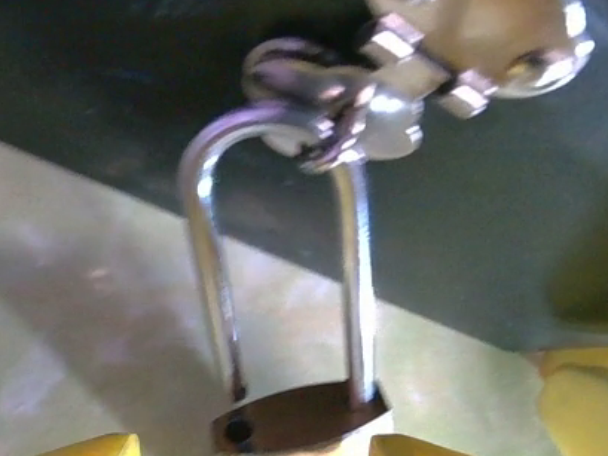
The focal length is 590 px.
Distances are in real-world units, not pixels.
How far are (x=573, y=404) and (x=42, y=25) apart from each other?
0.439 ft

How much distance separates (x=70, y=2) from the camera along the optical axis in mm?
69

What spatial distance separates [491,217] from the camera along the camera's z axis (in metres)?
0.10

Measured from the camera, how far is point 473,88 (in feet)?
0.22

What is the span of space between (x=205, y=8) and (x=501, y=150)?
0.144 ft

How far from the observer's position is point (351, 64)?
72 mm

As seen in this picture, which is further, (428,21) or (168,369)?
(168,369)

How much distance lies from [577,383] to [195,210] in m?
0.10

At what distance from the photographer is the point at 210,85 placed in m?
0.08

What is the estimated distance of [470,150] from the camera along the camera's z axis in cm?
8.4

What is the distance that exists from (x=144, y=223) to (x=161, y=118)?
31 mm

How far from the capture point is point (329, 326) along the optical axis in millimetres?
135

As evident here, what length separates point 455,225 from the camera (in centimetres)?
10.5

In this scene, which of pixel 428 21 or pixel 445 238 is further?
pixel 445 238

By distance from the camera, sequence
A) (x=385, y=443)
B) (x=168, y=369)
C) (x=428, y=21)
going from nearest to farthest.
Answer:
(x=428, y=21)
(x=385, y=443)
(x=168, y=369)

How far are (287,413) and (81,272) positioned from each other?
45 mm

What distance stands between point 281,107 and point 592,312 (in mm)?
97

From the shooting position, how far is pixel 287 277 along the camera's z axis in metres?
0.13

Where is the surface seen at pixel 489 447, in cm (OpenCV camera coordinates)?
(4.9, 5.8, 15.8)

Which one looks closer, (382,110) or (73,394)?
(382,110)

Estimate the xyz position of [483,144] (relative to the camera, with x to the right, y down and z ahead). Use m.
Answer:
(0.024, -0.011, 0.082)

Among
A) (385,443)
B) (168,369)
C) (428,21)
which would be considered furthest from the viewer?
(168,369)

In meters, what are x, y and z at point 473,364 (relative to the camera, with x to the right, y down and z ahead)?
(0.045, 0.037, 0.161)
